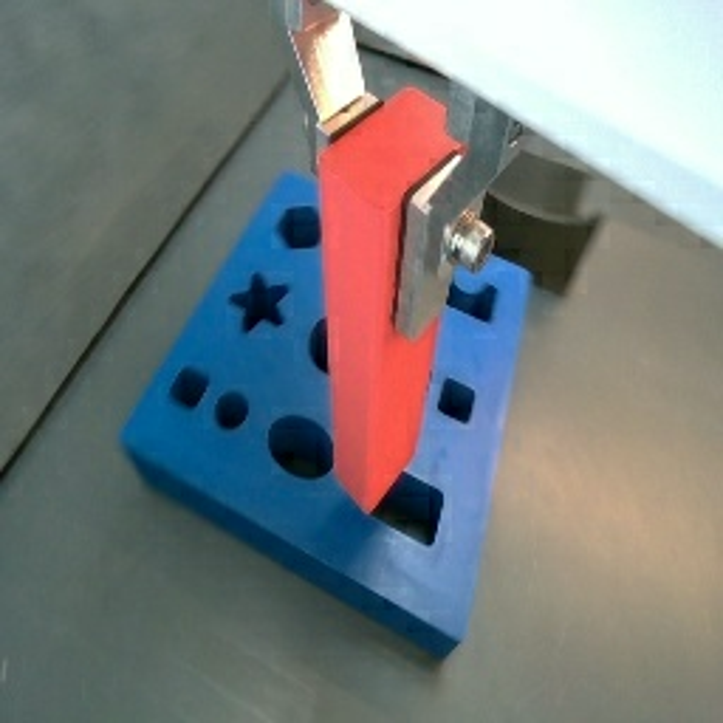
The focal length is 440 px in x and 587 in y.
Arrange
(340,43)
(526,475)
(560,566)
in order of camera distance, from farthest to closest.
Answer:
(526,475) > (560,566) > (340,43)

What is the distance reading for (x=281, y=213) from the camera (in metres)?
0.38

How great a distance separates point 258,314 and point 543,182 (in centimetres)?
30.9

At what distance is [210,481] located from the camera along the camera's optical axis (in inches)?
10.64

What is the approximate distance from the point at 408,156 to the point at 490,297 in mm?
253

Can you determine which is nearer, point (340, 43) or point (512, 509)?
point (340, 43)

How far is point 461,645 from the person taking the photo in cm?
28.3

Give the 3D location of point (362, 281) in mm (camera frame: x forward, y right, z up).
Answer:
(136, 3, 19)

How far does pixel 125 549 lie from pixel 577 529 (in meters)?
0.32

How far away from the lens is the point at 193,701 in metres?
0.26

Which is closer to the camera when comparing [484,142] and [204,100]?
[484,142]

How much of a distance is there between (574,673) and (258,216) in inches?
13.44

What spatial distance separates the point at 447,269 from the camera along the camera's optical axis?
12.8 cm

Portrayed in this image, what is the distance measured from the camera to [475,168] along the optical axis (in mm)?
106

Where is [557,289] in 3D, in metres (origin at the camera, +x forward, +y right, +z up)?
(0.418, 0.194, 0.054)

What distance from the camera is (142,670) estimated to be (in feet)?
0.88

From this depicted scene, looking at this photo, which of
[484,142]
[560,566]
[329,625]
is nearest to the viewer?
[484,142]

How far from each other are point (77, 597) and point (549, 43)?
1.104 feet

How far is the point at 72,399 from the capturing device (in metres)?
0.35

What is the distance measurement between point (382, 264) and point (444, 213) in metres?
0.02

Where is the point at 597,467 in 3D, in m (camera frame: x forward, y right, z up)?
(0.343, 0.191, -0.060)

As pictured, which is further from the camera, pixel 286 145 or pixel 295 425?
pixel 286 145

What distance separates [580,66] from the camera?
6.8 centimetres
